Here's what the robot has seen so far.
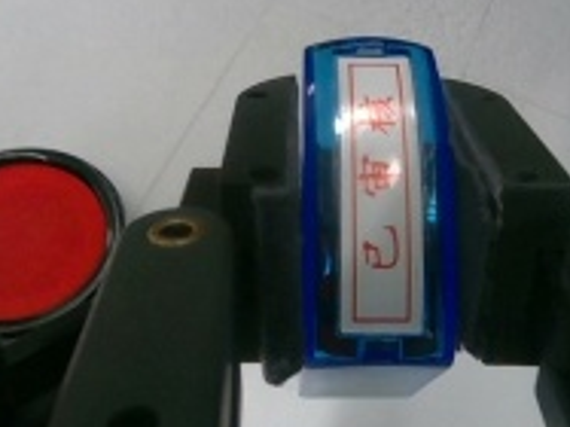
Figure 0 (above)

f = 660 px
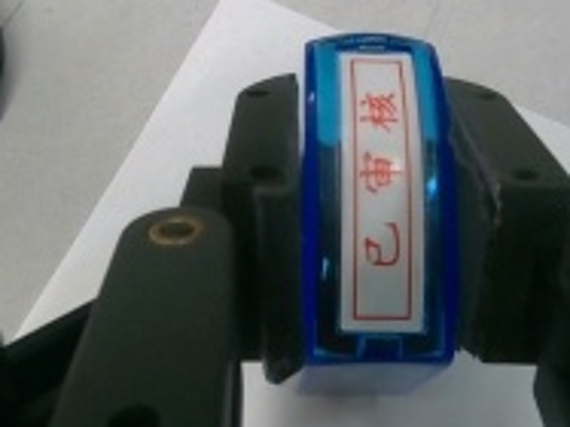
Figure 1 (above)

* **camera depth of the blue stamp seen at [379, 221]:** 0.090 m
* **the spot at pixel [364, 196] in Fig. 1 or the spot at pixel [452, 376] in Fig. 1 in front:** the spot at pixel [364, 196] in Fig. 1
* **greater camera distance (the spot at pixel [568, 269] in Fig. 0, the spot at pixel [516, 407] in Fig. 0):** the spot at pixel [516, 407] in Fig. 0
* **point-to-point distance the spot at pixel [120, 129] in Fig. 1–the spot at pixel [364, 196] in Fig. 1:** 0.076 m
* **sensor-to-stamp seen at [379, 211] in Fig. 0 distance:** 0.091 m
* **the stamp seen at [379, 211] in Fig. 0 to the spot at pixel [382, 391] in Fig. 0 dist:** 0.035 m
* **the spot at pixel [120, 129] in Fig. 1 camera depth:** 0.147 m
